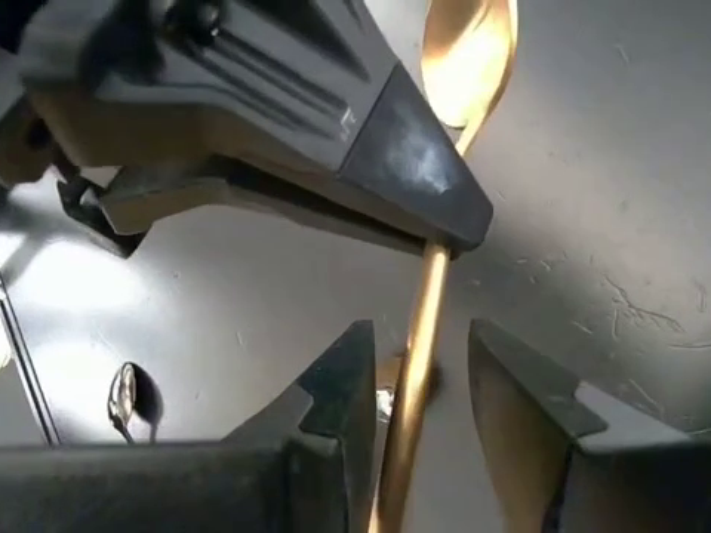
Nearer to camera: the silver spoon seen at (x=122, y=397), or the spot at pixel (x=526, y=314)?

The spot at pixel (x=526, y=314) is in front.

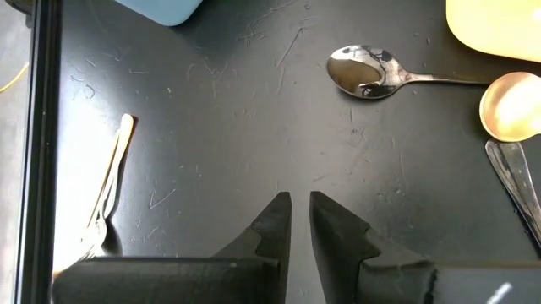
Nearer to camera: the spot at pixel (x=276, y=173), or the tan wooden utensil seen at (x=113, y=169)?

The spot at pixel (x=276, y=173) is in front.

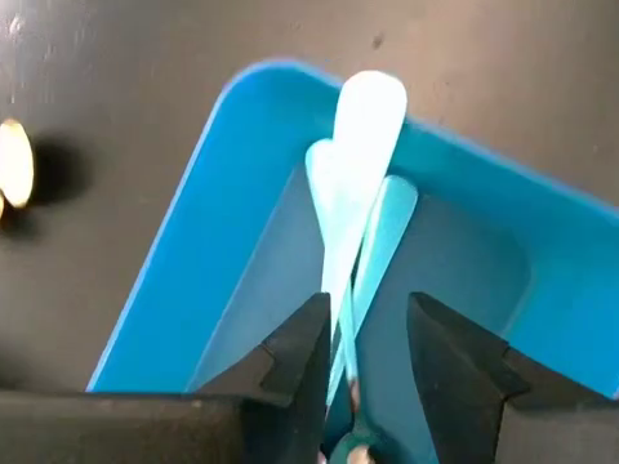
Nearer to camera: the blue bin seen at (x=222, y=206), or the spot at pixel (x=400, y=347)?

The blue bin seen at (x=222, y=206) is in front.

